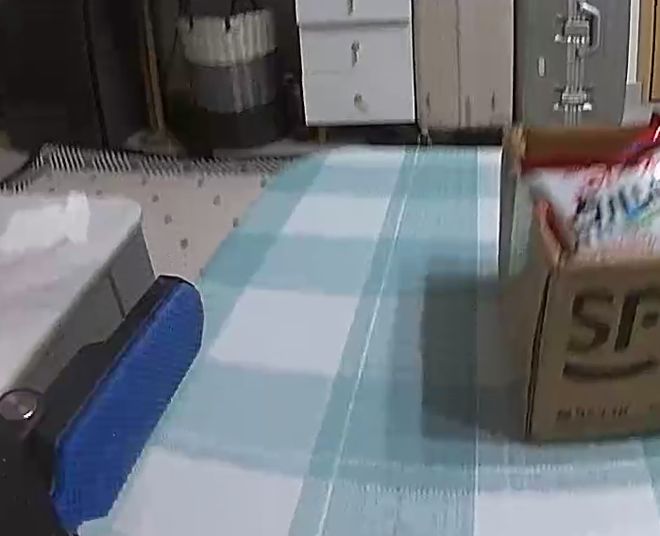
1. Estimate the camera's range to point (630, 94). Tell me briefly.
80.3 inches from the camera.
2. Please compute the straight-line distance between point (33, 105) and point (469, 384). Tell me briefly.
I get 83.3 inches.
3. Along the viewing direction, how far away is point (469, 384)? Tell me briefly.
Its depth is about 12.5 inches.
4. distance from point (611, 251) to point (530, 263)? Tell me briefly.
I get 1.5 inches.
